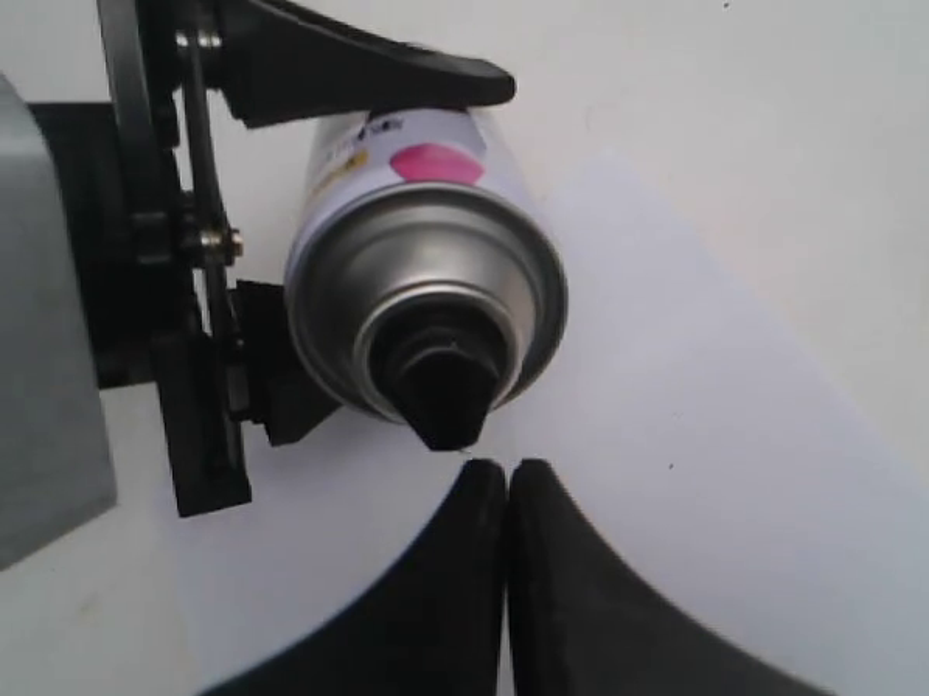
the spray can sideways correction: 1.4 cm left
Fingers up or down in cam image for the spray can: up
